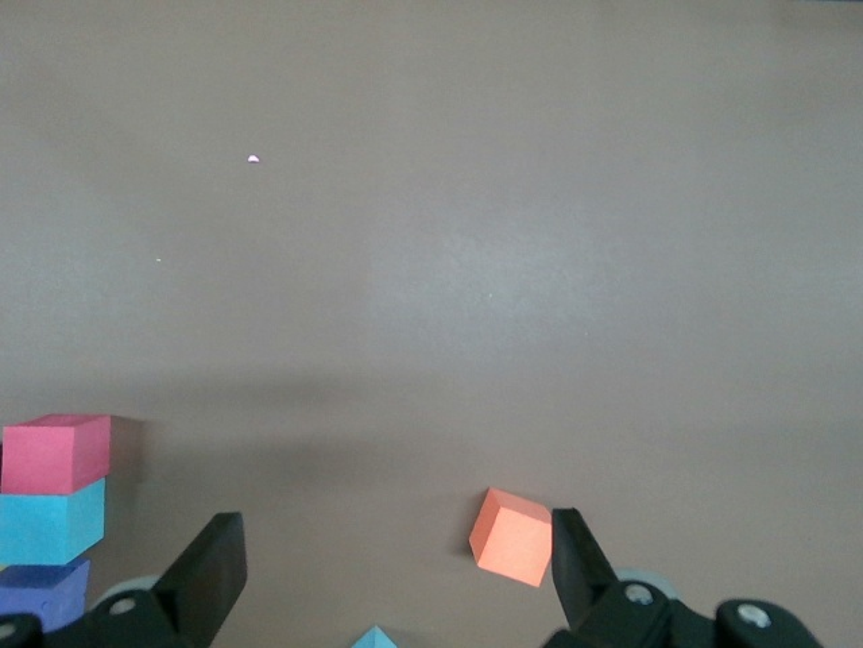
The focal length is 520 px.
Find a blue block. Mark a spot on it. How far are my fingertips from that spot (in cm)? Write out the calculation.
Where the fingertips would meet: at (400, 516), depth ≈ 16.4 cm
Blue block: at (46, 529), depth ≈ 44.7 cm
Ahead = object depth - fingertip depth = 44.7 - 16.4 = 28.3 cm
Right of the fingertips ≈ -32.5 cm
Down from the fingertips ≈ 11.6 cm
Total distance = √(ahead² + right² + down²) = √(28.3² + (-32.5)² + 11.6²) = 44.6 cm
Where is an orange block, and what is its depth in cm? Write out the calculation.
Position in the image: (510, 536)
Edge pixels: (500, 575), (527, 500)
Span in the image = √((527 - 500)² + (575 - 500)²) = 80 px
Real span ≈ 7.5 cm
Distance = focal length · real span / span in the image = 520 · 7.5 / 80 = 48.8 cm
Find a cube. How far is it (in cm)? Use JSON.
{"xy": [55, 452], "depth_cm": 44.7}
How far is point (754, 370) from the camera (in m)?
0.550
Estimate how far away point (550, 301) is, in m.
0.536
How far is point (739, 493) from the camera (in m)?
0.551
